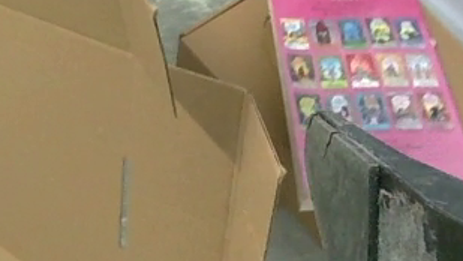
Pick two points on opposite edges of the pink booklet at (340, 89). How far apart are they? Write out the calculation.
Actual span ≈ 13.0 cm
Opposite edges: (284, 98), (443, 74)
Span in pixels = sqrt((443 - 284)^2 + (98 - 74)^2) = 161 px
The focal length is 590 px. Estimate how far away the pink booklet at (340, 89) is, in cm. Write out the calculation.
Distance from the camera = focal length * actual span / span in pixels = 590 * 13.0 / 161 = 47.6 cm
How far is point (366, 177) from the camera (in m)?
0.103
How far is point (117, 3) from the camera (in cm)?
26.9
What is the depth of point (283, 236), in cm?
48.4
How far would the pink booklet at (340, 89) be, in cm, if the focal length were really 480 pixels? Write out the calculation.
Distance from the camera = focal length * actual span / span in pixels = 480 * 13.0 / 161 = 38.8 cm
